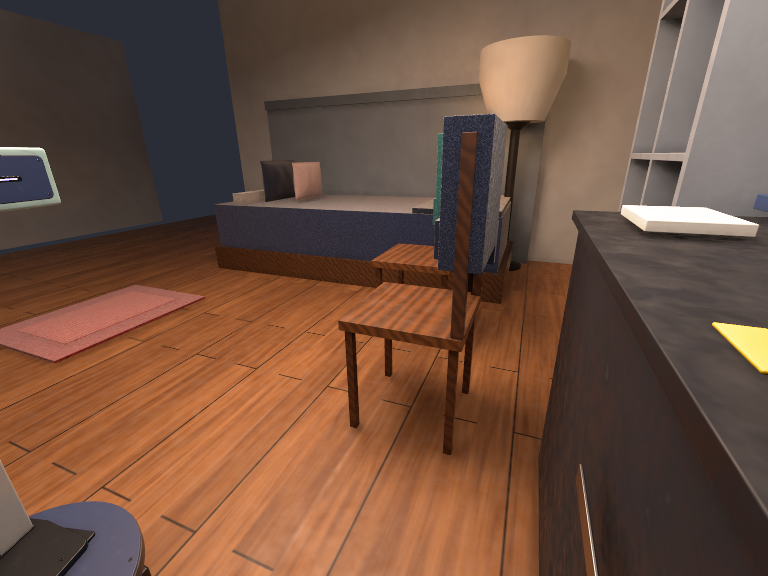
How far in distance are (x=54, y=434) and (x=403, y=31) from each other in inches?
154.27

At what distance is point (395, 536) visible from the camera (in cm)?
102.5

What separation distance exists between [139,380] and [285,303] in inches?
42.41

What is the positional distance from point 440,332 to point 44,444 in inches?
62.05

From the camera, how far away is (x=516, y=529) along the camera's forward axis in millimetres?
1039

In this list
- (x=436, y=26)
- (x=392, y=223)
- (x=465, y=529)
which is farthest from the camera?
(x=436, y=26)

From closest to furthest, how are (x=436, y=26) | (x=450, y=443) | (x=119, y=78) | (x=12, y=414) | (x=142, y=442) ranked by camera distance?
(x=450, y=443) < (x=142, y=442) < (x=12, y=414) < (x=436, y=26) < (x=119, y=78)

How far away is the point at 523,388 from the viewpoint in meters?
1.66

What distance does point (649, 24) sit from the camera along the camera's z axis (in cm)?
275.6

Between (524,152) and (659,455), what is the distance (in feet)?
11.13

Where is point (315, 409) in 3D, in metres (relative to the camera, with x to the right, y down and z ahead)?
(-0.297, 0.526, 1.545)

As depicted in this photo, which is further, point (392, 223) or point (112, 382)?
point (392, 223)

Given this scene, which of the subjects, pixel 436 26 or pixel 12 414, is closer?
pixel 12 414

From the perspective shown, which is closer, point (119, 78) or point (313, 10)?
point (313, 10)

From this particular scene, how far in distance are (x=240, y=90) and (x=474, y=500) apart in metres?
4.79

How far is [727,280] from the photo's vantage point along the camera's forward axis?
0.44 metres

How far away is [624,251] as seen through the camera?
1.891ft

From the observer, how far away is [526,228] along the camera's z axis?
11.302 feet

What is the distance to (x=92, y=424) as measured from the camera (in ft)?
4.84

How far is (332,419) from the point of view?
4.871 feet

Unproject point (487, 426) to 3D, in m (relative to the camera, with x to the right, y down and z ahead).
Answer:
(0.416, 0.557, 1.434)

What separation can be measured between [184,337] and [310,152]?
263.4 cm

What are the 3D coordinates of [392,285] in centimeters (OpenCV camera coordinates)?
(3.8, -1.1, 160.1)
